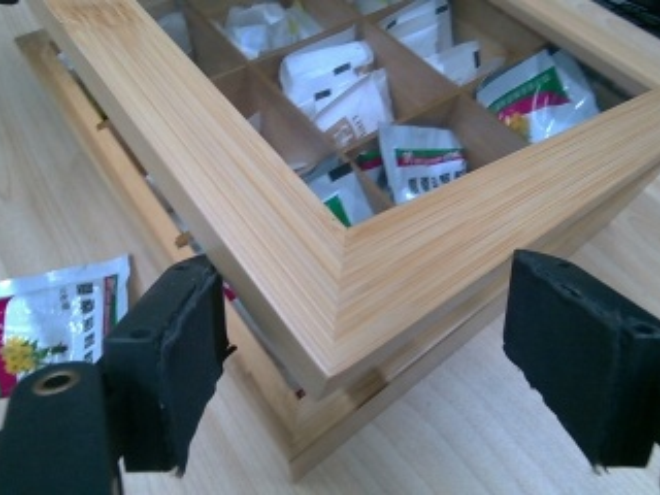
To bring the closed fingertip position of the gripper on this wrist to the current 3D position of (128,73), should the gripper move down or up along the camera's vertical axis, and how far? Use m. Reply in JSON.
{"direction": "up", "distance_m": 0.056}

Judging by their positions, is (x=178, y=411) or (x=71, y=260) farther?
(x=71, y=260)

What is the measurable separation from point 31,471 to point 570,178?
15.7 cm

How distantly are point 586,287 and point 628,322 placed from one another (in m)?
0.01

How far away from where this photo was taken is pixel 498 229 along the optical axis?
0.12m

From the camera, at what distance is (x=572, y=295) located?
77 mm

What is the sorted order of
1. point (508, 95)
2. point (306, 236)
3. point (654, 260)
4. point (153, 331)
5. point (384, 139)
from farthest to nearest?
point (654, 260), point (508, 95), point (384, 139), point (306, 236), point (153, 331)

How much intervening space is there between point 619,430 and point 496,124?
0.508 ft

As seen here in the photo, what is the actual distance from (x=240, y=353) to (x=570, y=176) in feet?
0.40

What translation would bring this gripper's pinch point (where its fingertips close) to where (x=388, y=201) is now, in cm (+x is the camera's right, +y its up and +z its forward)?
(1.4, 2.4, 5.6)

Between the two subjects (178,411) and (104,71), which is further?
(104,71)

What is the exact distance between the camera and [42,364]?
0.630 ft

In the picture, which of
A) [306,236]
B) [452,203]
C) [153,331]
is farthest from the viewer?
[452,203]

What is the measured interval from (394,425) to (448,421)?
0.96 inches

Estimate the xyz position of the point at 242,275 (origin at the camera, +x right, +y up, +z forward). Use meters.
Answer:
(-0.018, -0.006, 0.090)

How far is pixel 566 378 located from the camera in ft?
0.25

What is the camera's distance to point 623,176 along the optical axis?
0.16 meters

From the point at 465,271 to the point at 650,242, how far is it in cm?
22.3

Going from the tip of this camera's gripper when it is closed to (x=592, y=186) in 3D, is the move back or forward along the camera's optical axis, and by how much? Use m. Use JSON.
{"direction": "forward", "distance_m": 0.034}

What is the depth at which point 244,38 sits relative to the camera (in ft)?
0.78

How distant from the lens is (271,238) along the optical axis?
0.09 meters

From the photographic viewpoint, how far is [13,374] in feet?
0.59

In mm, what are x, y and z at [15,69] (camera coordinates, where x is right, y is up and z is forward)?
(-219, 124, 308)

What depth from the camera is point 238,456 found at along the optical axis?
188 mm

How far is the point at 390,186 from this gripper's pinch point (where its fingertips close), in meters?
0.08

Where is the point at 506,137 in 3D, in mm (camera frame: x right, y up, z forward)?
(77, 48, 195)

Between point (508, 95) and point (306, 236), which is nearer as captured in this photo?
point (306, 236)
